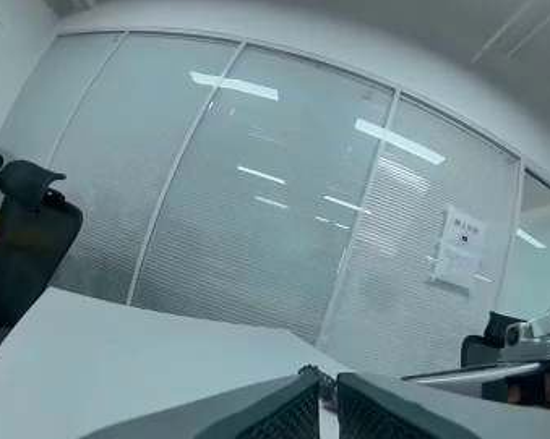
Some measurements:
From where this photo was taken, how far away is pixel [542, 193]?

1.254 m

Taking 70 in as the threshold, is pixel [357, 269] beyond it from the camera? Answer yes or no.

no

